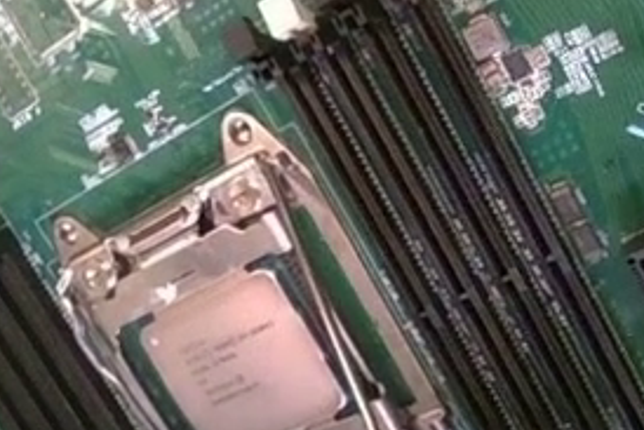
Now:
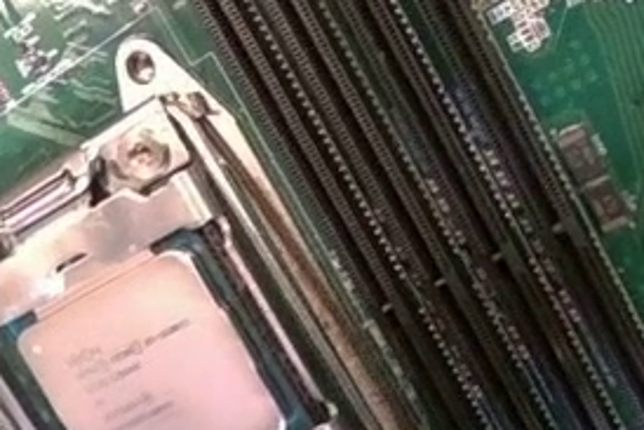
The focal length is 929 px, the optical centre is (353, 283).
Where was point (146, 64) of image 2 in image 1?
[244, 130]
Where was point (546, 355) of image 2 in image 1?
[541, 350]
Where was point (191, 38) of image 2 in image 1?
[279, 111]
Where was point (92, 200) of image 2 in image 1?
[200, 231]
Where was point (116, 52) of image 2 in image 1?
[221, 120]
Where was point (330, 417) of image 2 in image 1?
[379, 394]
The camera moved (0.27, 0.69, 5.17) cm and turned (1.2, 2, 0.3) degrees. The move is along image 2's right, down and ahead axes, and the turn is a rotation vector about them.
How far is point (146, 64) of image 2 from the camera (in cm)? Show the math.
Same point in image 1: (244, 130)
Lens distortion: small
With the camera's turn undone = (244, 130) rotated by (-1.2, -2, -0.3) degrees = (211, 150)
Disparity in y = 150 − 64 = 86 px
Pixels from centre = 150 − 283 = -133 px
Depth = (focal length × move down − pixels from centre × move ahead) / disparity = (929 × 0.69 − (-133) × 5.17) / 86 = (641.01 − (-687.61)) / 86 = 1328.62 / 86 = 15.4 cm
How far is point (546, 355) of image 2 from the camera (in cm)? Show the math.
Same point in image 1: (541, 350)
Lens distortion: small
With the camera's turn undone = (541, 350) rotated by (-1.2, -2, -0.3) degrees = (508, 368)
Disparity in x = 508 − 546 = -38 px
Pixels from centre = 508 − 353 = 155 px
Depth = (focal length × move right − pixels from centre × move ahead) / disparity = (929 × 0.27 − 155 × 5.17) / (-38) = (250.83 − 801.35) / (-38) = -550.52 / (-38) = 14.5 cm
